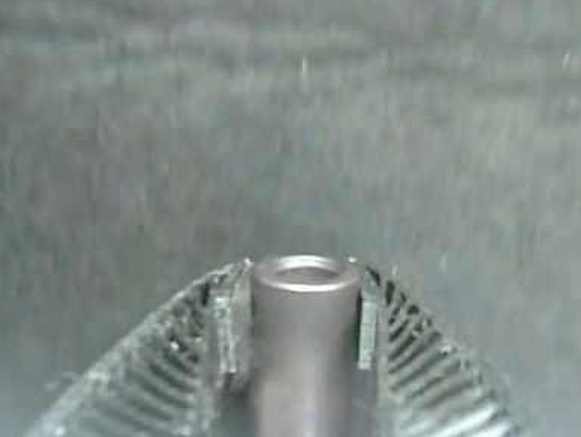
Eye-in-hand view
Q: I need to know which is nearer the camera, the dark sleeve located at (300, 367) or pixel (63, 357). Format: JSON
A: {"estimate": "dark sleeve located at (300, 367)"}
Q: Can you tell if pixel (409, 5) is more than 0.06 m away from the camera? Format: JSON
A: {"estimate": true}
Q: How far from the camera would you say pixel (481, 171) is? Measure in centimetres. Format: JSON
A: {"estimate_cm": 14.4}
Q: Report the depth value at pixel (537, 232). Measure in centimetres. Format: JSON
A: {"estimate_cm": 14.3}
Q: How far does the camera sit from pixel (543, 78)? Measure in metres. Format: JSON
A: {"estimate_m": 0.142}
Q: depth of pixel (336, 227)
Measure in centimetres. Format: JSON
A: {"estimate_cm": 14.5}
